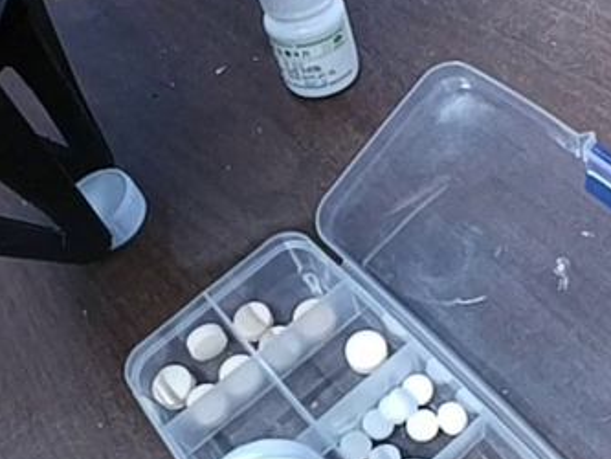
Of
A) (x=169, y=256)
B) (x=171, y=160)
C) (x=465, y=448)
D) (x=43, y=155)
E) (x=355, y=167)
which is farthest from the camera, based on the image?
(x=171, y=160)

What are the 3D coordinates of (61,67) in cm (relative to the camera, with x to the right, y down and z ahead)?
(-8.1, -5.6, 19.5)

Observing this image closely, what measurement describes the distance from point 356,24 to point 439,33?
3.6 cm

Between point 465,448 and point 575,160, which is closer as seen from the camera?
point 465,448

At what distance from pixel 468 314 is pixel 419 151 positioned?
0.203ft

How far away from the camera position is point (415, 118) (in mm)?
210

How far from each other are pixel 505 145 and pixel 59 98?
0.492 feet

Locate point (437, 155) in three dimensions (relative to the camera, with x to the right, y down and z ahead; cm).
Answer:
(4.3, -2.5, 20.2)

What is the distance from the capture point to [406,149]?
0.675 feet

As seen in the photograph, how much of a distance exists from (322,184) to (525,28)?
109 mm

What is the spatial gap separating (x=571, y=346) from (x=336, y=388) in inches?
2.54

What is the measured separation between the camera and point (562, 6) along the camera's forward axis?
23.7cm

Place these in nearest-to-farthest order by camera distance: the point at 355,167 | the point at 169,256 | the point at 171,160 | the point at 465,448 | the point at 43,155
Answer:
the point at 465,448 → the point at 43,155 → the point at 355,167 → the point at 169,256 → the point at 171,160

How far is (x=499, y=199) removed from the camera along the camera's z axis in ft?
0.615

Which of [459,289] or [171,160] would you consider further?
[171,160]

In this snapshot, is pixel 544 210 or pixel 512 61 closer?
pixel 544 210

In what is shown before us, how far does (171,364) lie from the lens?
0.176m

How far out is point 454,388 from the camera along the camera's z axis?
14.0 centimetres

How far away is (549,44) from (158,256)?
0.166 metres

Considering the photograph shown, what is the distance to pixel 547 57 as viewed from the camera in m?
0.220

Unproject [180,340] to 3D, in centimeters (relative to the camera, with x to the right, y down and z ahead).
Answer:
(-3.7, 3.3, 17.9)

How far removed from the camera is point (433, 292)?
0.569ft

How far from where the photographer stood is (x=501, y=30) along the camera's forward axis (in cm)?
23.4
